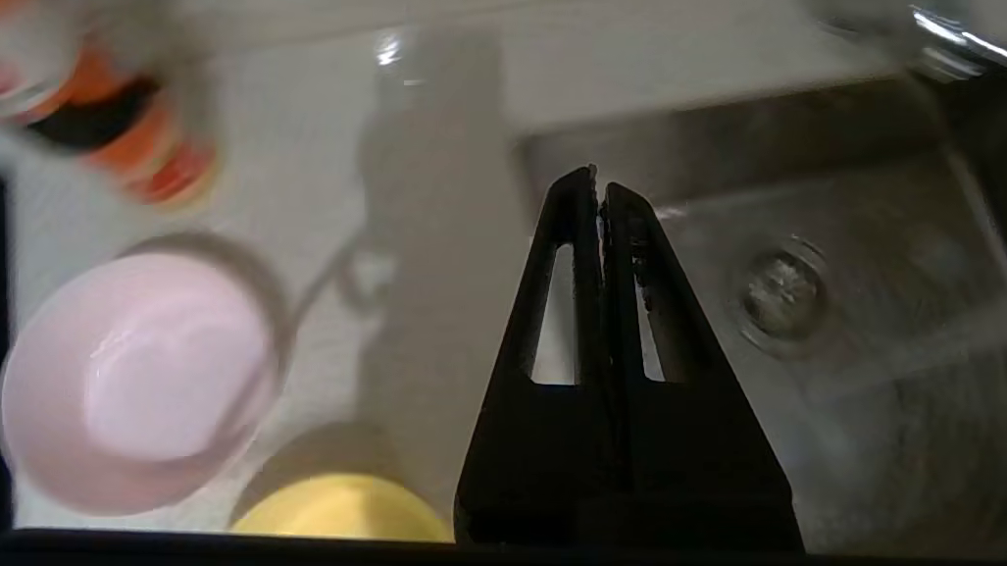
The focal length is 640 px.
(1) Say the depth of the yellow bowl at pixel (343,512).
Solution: 30.9 cm
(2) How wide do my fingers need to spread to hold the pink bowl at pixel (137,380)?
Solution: 11.2 cm
